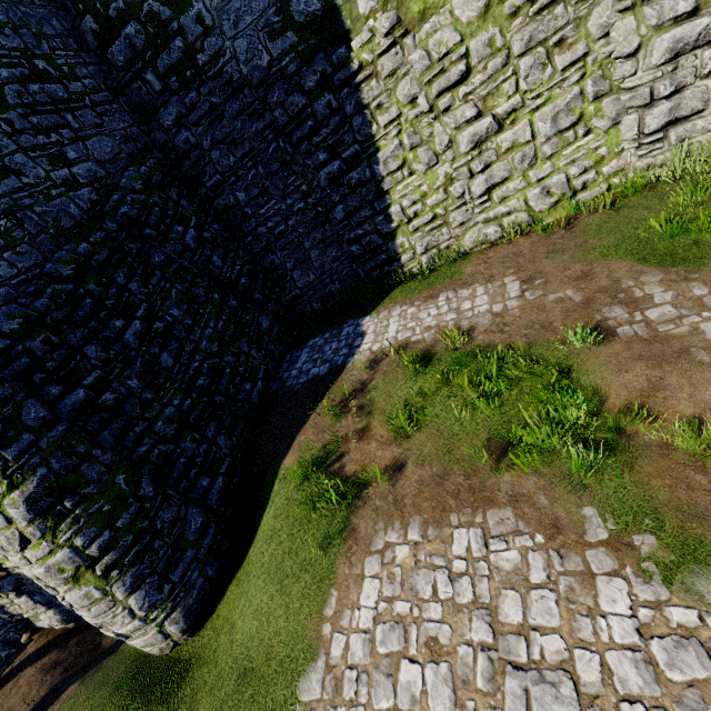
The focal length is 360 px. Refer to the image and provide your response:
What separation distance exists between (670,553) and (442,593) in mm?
2404

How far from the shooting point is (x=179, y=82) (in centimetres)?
931

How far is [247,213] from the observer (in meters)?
10.4

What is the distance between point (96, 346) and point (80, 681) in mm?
6161

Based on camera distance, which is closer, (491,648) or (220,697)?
(491,648)

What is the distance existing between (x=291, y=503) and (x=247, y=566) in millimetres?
1330

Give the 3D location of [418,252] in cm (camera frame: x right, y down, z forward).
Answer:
(175, -286, 989)

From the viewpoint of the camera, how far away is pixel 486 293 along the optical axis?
7.77 meters

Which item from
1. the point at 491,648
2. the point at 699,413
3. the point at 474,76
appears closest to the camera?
the point at 491,648

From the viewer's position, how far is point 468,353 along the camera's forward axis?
670 centimetres

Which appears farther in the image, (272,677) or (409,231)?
(409,231)

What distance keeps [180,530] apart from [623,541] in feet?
21.1

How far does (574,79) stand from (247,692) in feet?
40.5

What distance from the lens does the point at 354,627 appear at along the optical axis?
14.9 ft

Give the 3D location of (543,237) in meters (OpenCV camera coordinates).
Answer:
(4.38, -2.75, 8.27)

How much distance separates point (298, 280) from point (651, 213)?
338 inches

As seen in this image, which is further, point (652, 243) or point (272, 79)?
point (272, 79)

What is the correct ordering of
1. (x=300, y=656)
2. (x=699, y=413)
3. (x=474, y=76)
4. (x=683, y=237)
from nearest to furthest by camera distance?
(x=699, y=413)
(x=300, y=656)
(x=683, y=237)
(x=474, y=76)

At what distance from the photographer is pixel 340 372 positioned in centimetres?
834

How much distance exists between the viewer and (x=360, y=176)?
9.41 meters

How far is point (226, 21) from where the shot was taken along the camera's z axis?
8352 millimetres

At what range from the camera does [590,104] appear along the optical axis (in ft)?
25.3

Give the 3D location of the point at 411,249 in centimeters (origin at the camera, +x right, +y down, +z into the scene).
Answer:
(157, -297, 995)
